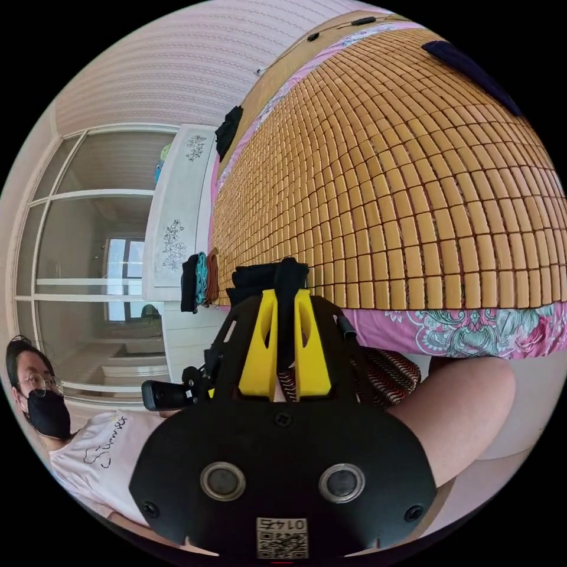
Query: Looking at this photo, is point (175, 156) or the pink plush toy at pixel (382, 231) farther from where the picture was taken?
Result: I don't see any pink plush toy in this image.
Query: quick q: point (408, 235) under 10 cm from the cam? Yes or no?
Result: no
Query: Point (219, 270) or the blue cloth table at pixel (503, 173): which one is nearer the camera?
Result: I can't answer that: there isn't a blue cloth table in the photo.
Query: Can you see a bamboo mat? Yes or no?
Result: yes
Query: In this picture, how far from the camera is point (299, 243)?
Result: 37.1 cm
